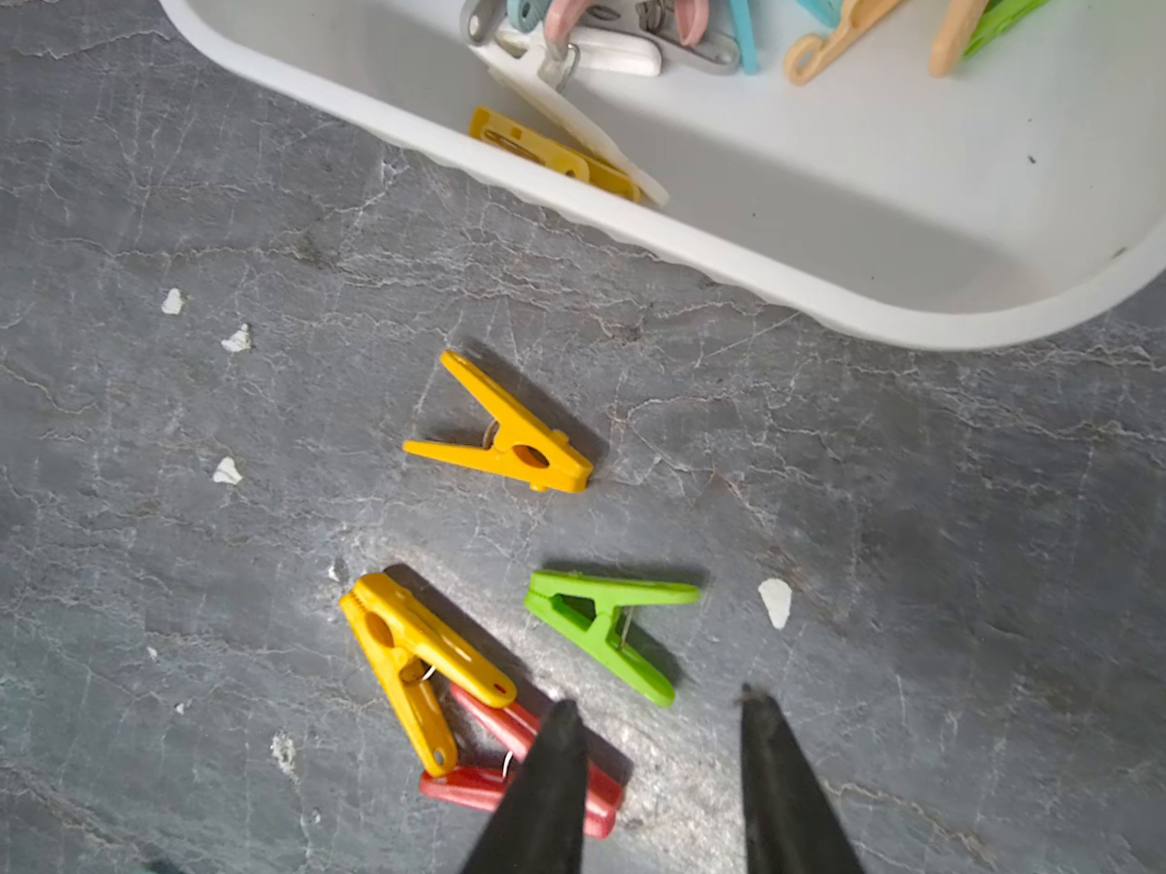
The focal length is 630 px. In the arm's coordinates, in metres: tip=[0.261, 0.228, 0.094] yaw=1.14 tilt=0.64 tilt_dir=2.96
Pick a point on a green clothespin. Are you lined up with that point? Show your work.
Green clothespin: at (606, 629)
Where the gripper would land if lowered vertically: (707, 623)
Error right in the image ≈ -0.026 m
Error up in the image ≈ -0.001 m
Image right, in the arm's axes = (cos(yaw), sin(yaw)) = (cos(1.14), sin(1.14)) = (0.418, 0.909)
Image up, in the arm's axes = (-sin(yaw), cos(yaw)) = (-0.909, 0.418)
Move = error right × image right + error up × image up = -0.026 × (0.418, 0.909) + (-0.001) × (-0.909, 0.418) = (-0.010, -0.024) m
Target = tip + move = (0.261, 0.228) + (-0.010, -0.024) = (0.251, 0.204) m
Length of the move = √((-0.010)² + (-0.024)²) = 0.026 m
Lined up (within 0.02 m)? 0.026 ≥ 0.02, so no
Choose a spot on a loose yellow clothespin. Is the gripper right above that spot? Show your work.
Loose yellow clothespin: at (410, 662)
Where the gripper would land if lowered vertically: (707, 623)
Error right in the image ≈ -0.084 m
Error up in the image ≈ -0.011 m
Image right, in the arm's axes = (cos(yaw), sin(yaw)) = (cos(1.14), sin(1.14)) = (0.418, 0.909)
Image up, in the arm's axes = (-sin(yaw), cos(yaw)) = (-0.909, 0.418)
Move = error right × image right + error up × image up = -0.084 × (0.418, 0.909) + (-0.011) × (-0.909, 0.418) = (-0.025, -0.081) m
Target = tip + move = (0.261, 0.228) + (-0.025, -0.081) = (0.236, 0.147) m
Length of the move = √((-0.025)² + (-0.081)²) = 0.085 m
Lined up (within 0.02 m)? 0.085 ≥ 0.02, so no
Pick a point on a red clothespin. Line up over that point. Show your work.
Red clothespin: at (461, 788)
Where the gripper would land if lowered vertically: (707, 623)
Error right in the image ≈ -0.068 m
Error up in the image ≈ -0.042 m
Image right, in the arm's axes = (cos(yaw), sin(yaw)) = (cos(1.14), sin(1.14)) = (0.418, 0.909)
Image up, in the arm's axes = (-sin(yaw), cos(yaw)) = (-0.909, 0.418)
Move = error right × image right + error up × image up = -0.068 × (0.418, 0.909) + (-0.042) × (-0.909, 0.418) = (0.010, -0.079) m
Target = tip + move = (0.261, 0.228) + (0.010, -0.079) = (0.271, 0.149) m
Length of the move = √(0.010² + (-0.079)²) = 0.080 m
Lined up before the move (within 0.02 m)? 0.080 ≥ 0.02, so no
